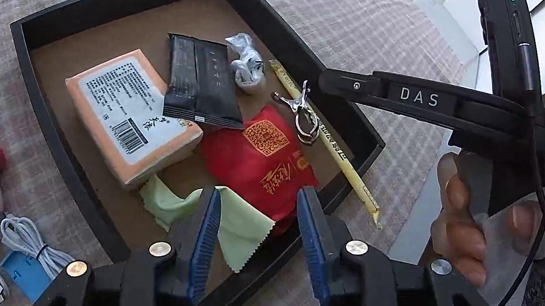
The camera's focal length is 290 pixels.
(1) If the goal is to get the black tray at pixel [27, 66] nearer the photo's vertical midline, should I tap its left or right side?
Solution: Left
(2) Which image direction, left or right, takes a centred tool away from the orange pack?
Solution: Right
(3) Suppose the robot spins its wrist half a turn around the camera's viewing axis. Would the metal clip then appear right or left of the black pouch at pixel [200, 78]?
Solution: Left
(4) Sharing only one half of the picture, left or right, which half would mostly leave out the orange pack?
Solution: Right
(5) Turning the picture a quarter turn clockwise, is the yellow straw packet at pixel [334, 148] then below or above the black pouch at pixel [200, 78]?
Solution: Below
